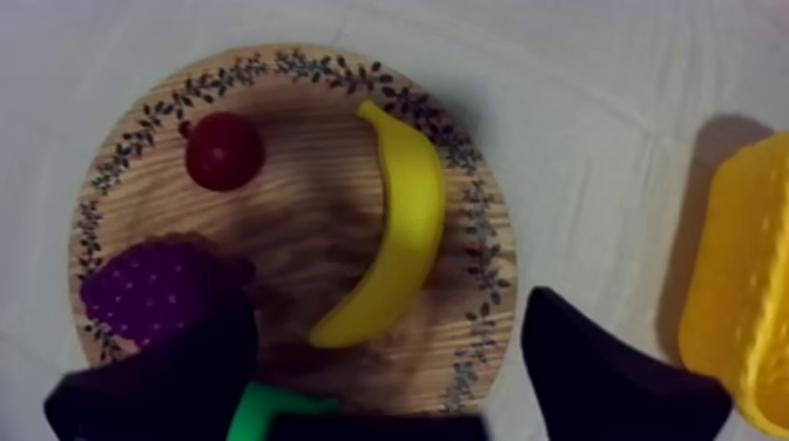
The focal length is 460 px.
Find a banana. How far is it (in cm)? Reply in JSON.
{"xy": [400, 223], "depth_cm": 24.7}
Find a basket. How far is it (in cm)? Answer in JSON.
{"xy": [741, 306], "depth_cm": 21.7}
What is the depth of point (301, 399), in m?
0.259
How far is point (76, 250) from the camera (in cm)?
25.8
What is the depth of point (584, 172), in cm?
29.5
